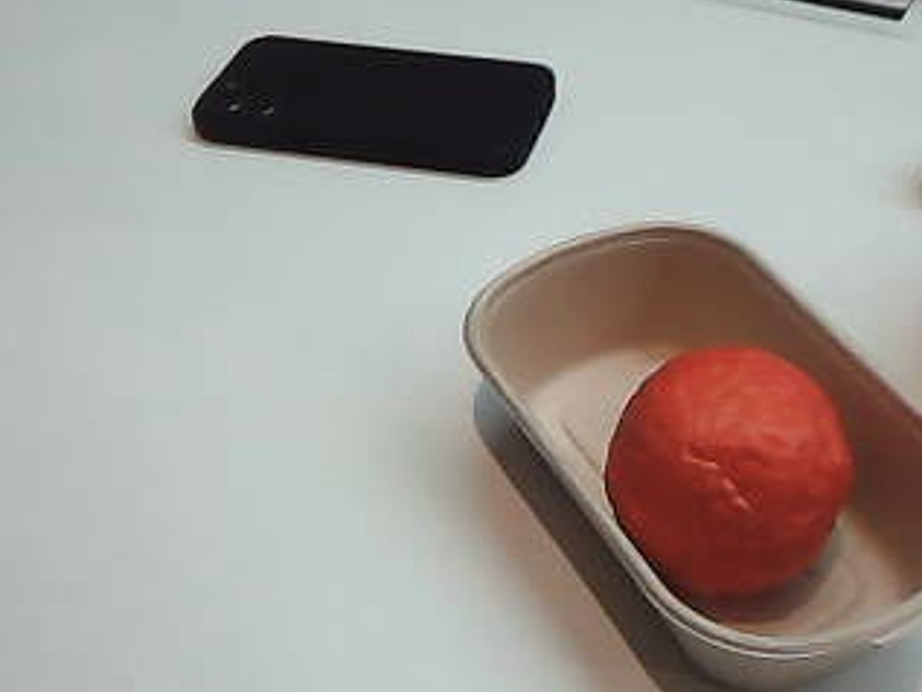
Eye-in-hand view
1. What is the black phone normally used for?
Making calls and sending messages.
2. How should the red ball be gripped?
Close the gripper gently around its sides so it isn't squashed or dropped.
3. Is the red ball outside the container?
No, the red ball is inside the container.
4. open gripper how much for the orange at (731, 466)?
0.074 metres
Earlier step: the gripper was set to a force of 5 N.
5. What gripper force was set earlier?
The gripper force was set to 5 N.
